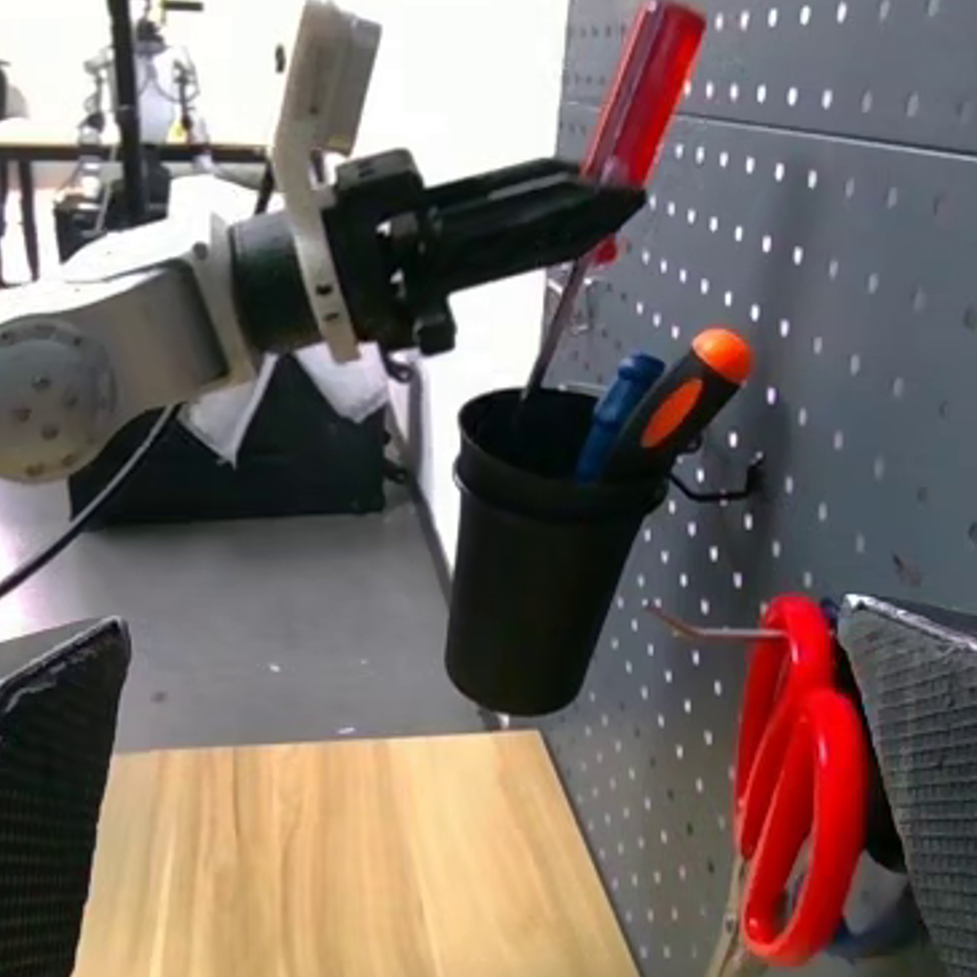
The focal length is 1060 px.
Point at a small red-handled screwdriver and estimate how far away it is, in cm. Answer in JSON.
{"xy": [707, 376], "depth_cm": 34.7}
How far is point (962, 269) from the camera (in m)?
0.276
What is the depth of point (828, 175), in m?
0.335
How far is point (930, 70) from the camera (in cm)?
28.3
